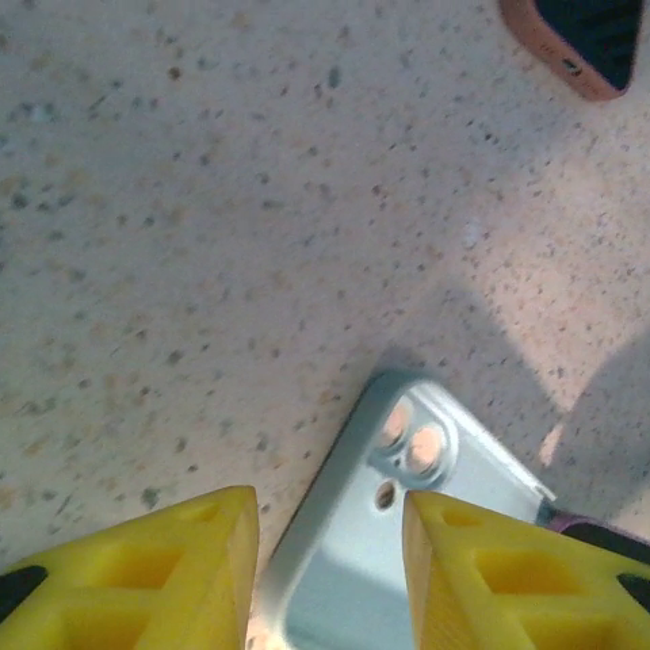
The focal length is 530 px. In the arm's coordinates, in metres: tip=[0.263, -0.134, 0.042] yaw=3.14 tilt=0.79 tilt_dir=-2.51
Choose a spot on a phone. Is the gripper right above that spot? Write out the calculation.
Phone: at (585, 39)
Going straight down, the gripper lands at: (239, 471)
Offset right in the image ≈ 0.127 m
Offset up in the image ≈ 0.128 m
Image right, in the arm's axes = (cos(yaw), sin(yaw)) = (cos(3.14), sin(3.14)) = (-1.000, 0.002)
Image up, in the arm's axes = (-sin(yaw), cos(yaw)) = (-0.002, -1.000)
Move = offset right × image right + offset up × image up = 0.127 × (-1.000, 0.002) + 0.128 × (-0.002, -1.000) = (-0.127, -0.128) m
New position = tip + move = (0.263, -0.134) + (-0.127, -0.128) = (0.136, -0.262) m
Distance to move = √((-0.127)² + (-0.128)²) = 0.180 m
Lined up (within 0.02 m)? 0.180 ≥ 0.02, so no
